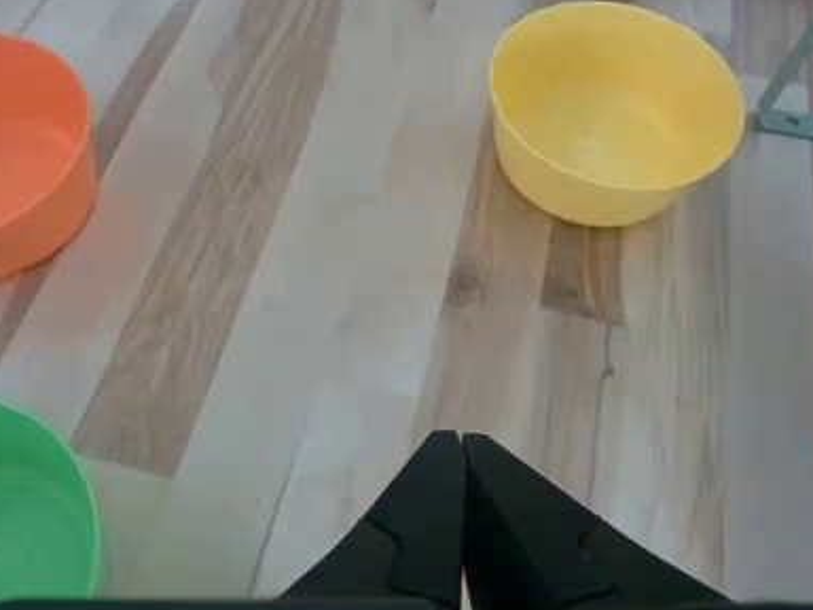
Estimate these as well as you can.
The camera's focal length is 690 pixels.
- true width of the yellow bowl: 4.5 inches
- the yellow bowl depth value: 14.4 inches
